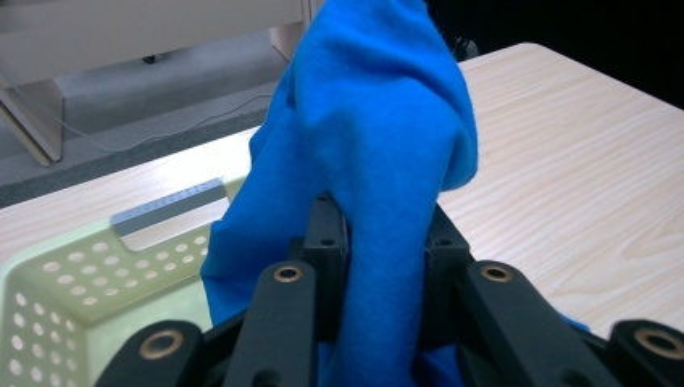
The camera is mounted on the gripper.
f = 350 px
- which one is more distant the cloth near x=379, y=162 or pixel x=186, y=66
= pixel x=186, y=66
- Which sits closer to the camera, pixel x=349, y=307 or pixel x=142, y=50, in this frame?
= pixel x=349, y=307
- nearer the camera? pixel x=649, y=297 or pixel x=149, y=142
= pixel x=649, y=297
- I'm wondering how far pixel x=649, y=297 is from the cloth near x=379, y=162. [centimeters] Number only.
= 32.9
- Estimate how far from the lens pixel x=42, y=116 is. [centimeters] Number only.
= 145.1
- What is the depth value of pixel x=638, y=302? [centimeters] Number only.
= 28.1
